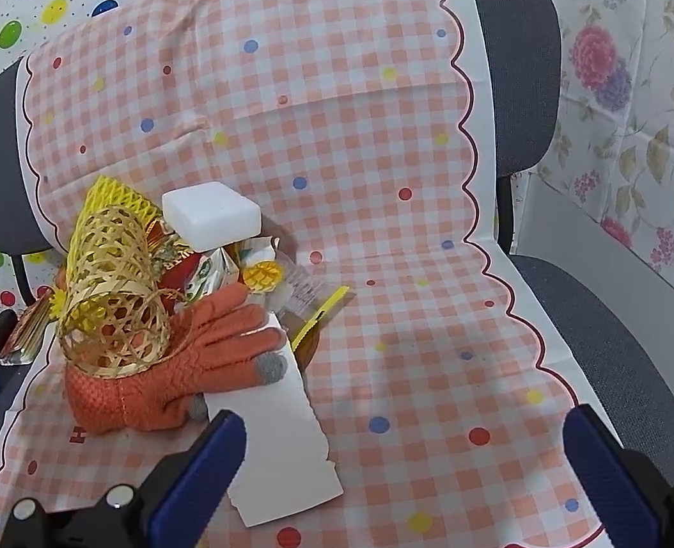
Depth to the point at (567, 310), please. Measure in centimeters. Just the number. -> 33.1
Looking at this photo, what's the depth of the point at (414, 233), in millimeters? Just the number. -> 457
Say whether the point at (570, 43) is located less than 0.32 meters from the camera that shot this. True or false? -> False
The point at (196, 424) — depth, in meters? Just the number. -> 0.275
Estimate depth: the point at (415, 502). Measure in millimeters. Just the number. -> 216
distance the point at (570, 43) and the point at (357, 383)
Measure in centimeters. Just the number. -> 63.8
